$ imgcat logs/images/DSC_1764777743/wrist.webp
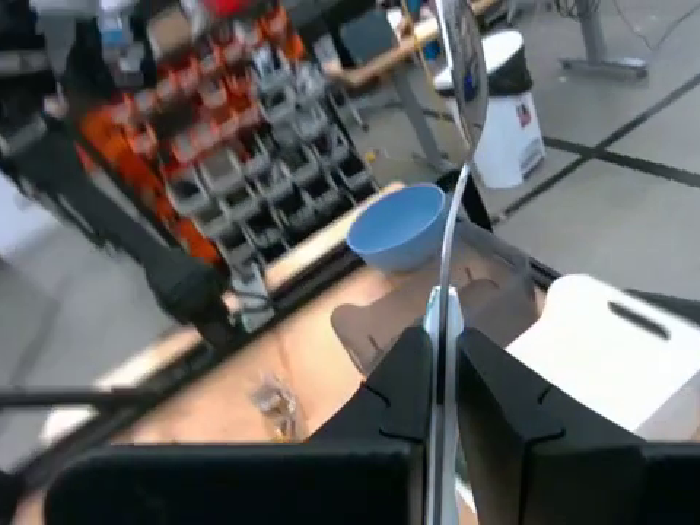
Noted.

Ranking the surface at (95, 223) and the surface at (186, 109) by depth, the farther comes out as the surface at (186, 109).
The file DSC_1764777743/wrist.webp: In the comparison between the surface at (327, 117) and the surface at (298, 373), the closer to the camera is the surface at (298, 373).
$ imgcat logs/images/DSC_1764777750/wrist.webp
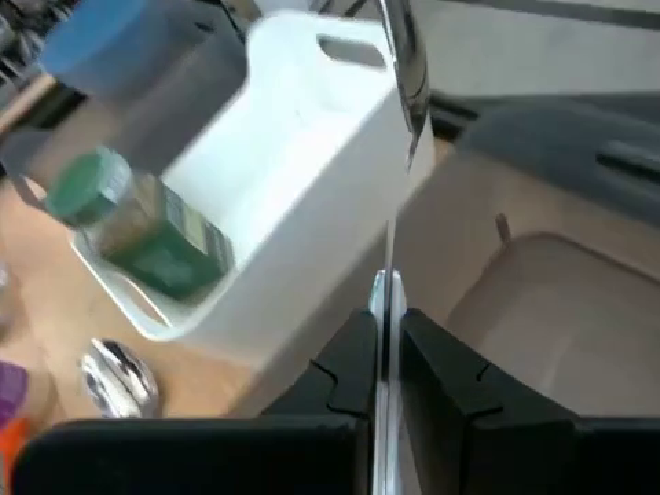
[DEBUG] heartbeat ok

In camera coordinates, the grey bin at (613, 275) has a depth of 0.2 m.
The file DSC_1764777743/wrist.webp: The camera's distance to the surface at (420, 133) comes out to 2.7 m.
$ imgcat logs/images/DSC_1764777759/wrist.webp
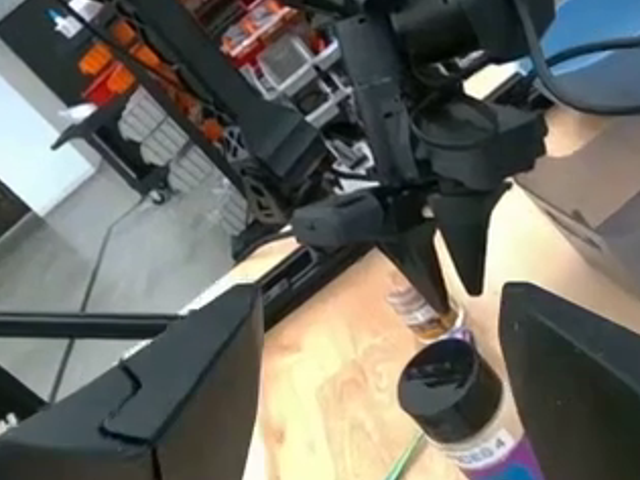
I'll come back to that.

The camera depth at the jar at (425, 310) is 0.5 m.
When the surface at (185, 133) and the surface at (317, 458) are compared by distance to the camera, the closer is the surface at (317, 458).
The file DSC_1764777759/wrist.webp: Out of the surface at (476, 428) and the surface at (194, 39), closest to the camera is the surface at (476, 428).
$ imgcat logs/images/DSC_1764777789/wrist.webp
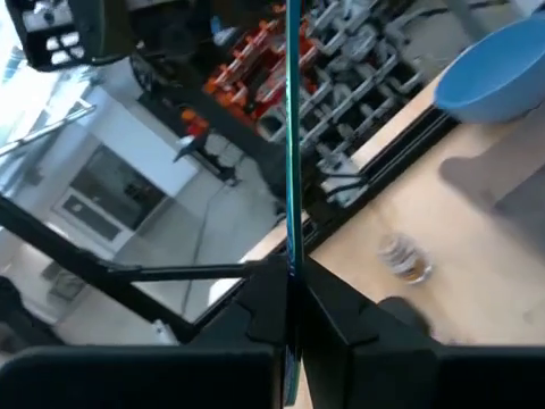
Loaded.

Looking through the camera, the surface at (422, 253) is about 0.4 m away.
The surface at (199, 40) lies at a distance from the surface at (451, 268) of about 0.3 m.
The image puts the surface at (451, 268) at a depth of 0.4 m.
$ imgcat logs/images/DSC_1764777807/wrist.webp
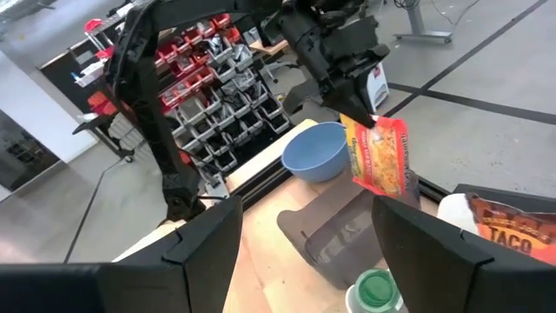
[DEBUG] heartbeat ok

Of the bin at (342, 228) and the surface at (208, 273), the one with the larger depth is the bin at (342, 228).
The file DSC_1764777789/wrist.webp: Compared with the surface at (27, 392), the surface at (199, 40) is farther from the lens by 0.2 m.
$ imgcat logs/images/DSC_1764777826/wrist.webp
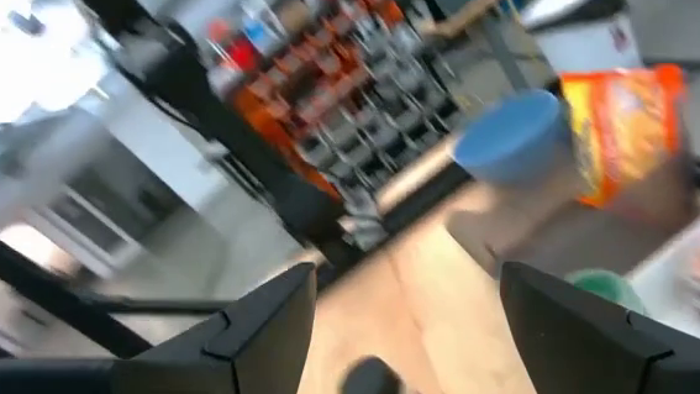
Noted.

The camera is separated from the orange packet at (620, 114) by 0.3 m.
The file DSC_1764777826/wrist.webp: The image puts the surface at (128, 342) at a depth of 0.6 m.
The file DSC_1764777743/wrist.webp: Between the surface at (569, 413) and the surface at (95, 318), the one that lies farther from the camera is the surface at (95, 318).
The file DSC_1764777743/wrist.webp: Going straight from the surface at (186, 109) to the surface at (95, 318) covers 1.9 m.
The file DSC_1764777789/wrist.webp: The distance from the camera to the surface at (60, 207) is 4.4 m.
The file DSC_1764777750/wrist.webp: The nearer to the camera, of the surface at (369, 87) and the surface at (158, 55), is the surface at (369, 87).
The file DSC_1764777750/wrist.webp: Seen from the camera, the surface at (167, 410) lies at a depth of 0.3 m.
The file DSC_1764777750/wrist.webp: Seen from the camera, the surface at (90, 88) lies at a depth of 0.5 m.
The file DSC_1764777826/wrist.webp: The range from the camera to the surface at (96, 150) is 4.9 m.
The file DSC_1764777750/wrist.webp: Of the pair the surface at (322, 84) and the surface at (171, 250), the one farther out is the surface at (322, 84).
